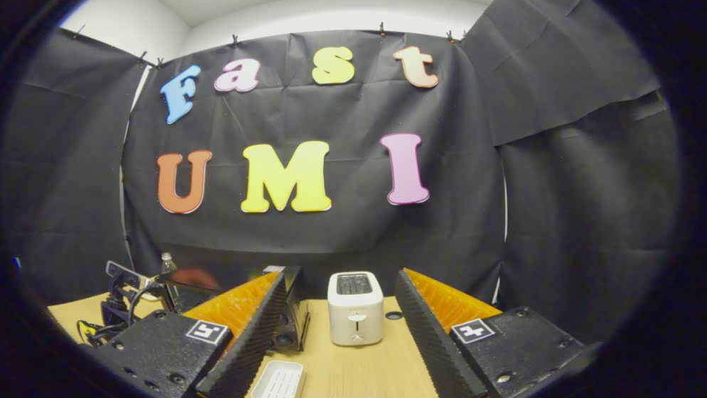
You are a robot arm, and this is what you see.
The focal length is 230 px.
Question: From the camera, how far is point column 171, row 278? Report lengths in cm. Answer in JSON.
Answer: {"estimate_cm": 38.9}

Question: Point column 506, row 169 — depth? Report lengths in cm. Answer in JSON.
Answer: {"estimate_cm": 83.4}

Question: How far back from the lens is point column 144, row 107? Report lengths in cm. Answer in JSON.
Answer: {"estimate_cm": 75.7}

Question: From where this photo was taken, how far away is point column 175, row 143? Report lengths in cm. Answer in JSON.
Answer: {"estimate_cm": 80.3}

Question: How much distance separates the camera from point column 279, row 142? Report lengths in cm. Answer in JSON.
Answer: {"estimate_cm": 87.4}

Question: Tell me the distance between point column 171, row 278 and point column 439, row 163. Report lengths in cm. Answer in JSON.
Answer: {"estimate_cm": 101.6}

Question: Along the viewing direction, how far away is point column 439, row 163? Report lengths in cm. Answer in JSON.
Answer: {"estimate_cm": 90.2}

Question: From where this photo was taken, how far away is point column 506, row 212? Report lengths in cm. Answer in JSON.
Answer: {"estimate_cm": 87.0}

